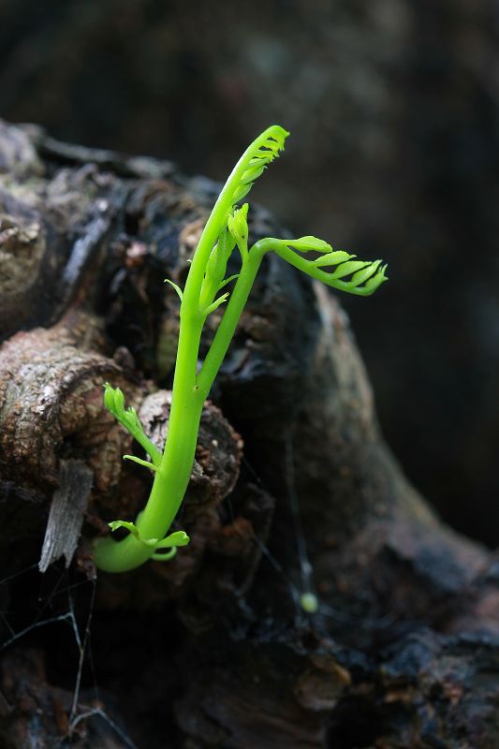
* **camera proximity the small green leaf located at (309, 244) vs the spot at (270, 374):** small green leaf located at (309, 244)
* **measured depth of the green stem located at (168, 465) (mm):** 191
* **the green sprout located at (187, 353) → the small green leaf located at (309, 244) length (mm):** 26
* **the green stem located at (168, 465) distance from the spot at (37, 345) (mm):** 39
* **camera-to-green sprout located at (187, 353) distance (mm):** 185
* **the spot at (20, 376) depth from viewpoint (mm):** 202
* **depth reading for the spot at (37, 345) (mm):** 212
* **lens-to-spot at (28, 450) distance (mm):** 196
